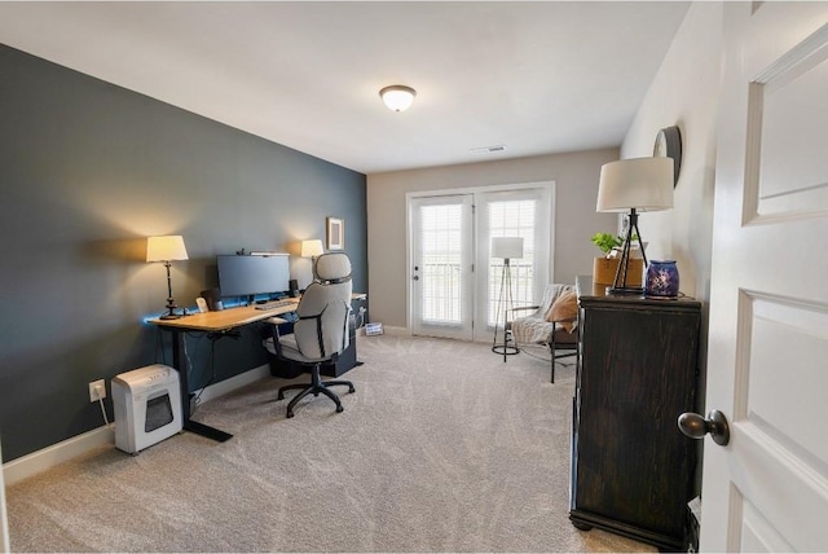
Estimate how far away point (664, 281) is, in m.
1.490
